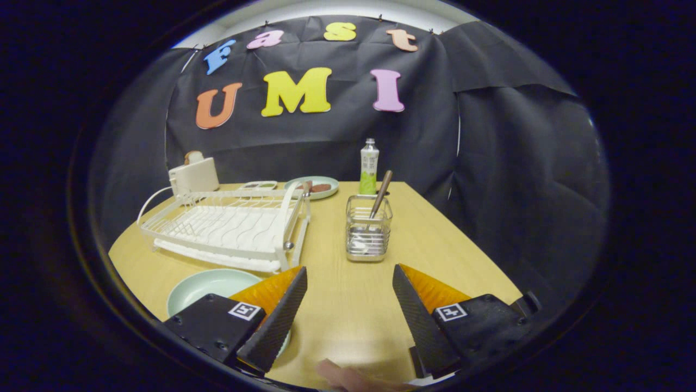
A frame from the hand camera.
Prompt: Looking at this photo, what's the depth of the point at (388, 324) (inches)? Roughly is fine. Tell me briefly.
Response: 7 in or so.

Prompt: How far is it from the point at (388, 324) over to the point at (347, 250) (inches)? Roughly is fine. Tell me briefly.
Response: 7 in or so.

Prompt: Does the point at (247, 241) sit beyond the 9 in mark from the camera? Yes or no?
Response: Yes

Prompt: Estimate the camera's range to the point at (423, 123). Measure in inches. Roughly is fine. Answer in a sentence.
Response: It's about 31 in away.

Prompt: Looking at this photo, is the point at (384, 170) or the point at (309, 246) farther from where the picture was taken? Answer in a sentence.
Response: I think the point at (384, 170).

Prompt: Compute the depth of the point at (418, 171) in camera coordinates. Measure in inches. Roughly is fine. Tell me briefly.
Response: Roughly 35 in.

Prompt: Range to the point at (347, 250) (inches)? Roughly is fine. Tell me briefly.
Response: Estimated at 12 in.

